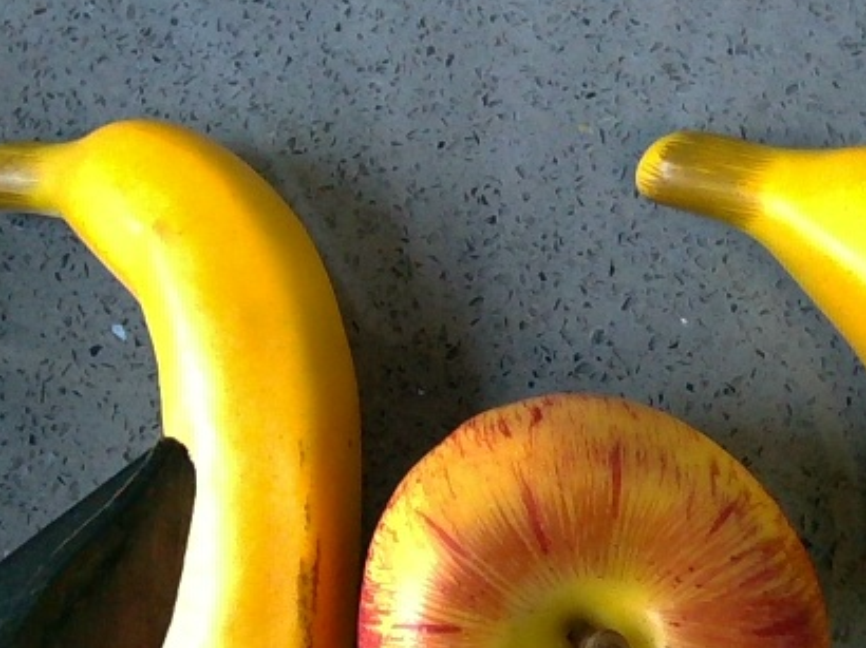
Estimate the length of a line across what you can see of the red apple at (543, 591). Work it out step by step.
Real span ~ 6.7 cm
Edge pixels: (364, 591), (820, 591)
Span in pixels = 820 - 364 = 456 px
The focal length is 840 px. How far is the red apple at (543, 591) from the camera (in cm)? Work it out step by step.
Distance from the camera = focal length * real span / span in pixels = 840 * 6.7 / 456 = 12.3 cm
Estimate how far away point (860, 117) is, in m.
0.205
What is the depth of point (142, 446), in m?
0.193
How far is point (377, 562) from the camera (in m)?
0.130
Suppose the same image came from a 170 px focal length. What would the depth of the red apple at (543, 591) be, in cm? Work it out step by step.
Distance from the camera = focal length * real span / span in pixels = 170 * 6.7 / 456 = 2.5 cm
